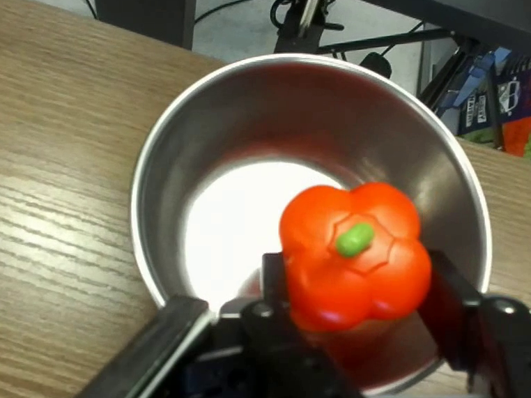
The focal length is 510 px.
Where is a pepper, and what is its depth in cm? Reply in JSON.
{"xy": [341, 291], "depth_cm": 14.8}
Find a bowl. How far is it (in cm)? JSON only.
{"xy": [274, 100], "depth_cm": 20.4}
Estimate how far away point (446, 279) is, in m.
0.150
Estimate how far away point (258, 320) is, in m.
0.121
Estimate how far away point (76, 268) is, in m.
0.197
